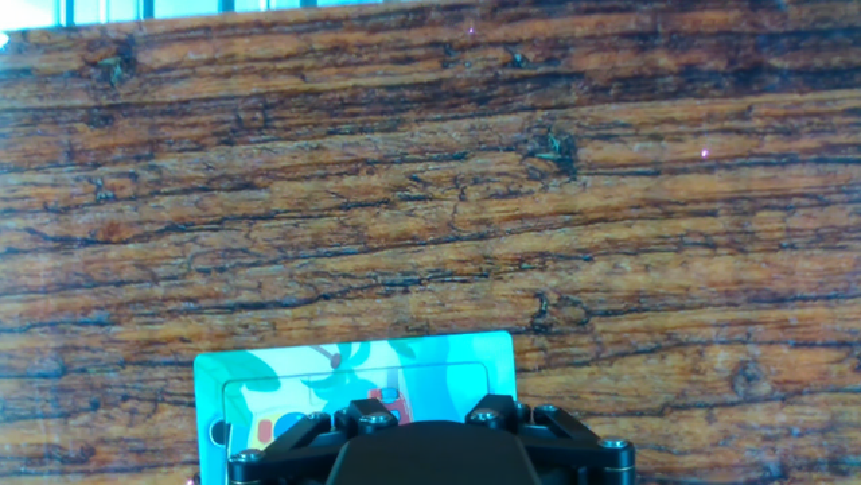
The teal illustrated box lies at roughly 287 millimetres from the camera.
